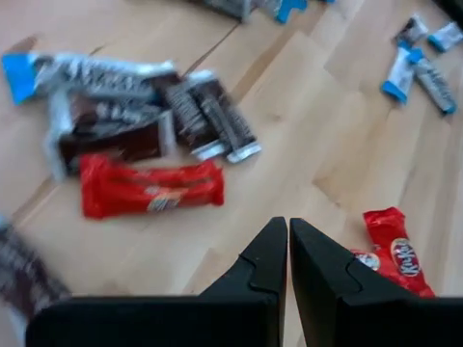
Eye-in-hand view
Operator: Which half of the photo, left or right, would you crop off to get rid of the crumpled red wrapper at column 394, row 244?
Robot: Right
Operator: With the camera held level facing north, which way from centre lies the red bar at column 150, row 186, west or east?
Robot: West
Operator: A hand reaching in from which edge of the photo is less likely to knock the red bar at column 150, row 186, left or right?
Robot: Right
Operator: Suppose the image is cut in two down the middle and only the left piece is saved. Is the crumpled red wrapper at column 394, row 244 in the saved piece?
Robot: No
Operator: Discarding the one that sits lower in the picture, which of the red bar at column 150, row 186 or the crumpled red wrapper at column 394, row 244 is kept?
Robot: The red bar
